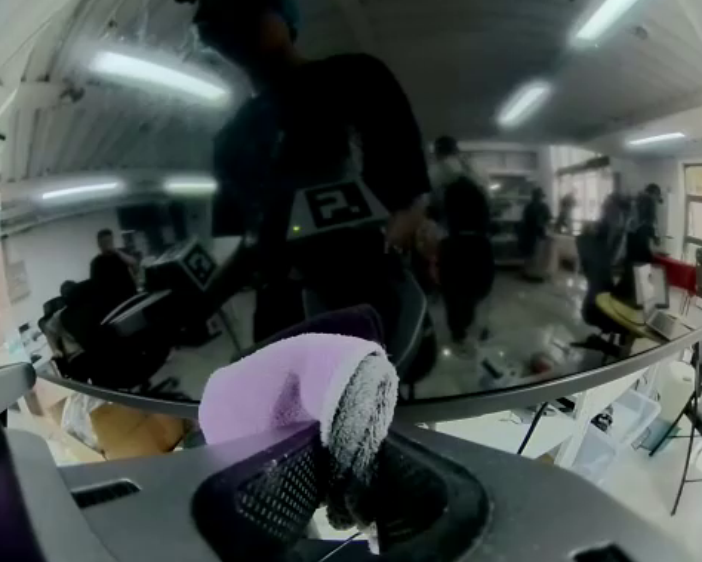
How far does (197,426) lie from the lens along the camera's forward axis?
59.4 cm

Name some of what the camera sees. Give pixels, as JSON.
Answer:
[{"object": "folded cloth", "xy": [298, 387]}]

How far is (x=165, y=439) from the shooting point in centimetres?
46.1

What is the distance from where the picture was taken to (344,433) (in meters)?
0.073

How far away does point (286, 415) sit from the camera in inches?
3.40
